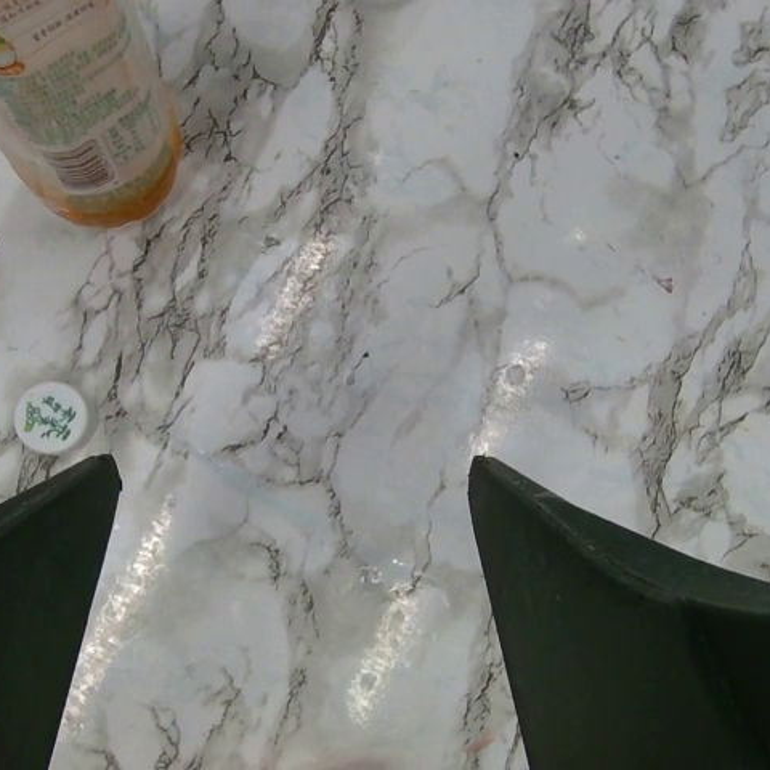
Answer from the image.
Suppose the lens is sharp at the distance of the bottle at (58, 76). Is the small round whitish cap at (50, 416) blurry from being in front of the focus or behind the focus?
behind the focus

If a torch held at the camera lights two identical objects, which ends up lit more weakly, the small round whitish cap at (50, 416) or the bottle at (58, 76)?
the small round whitish cap

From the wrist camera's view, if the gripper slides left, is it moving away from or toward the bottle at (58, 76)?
toward

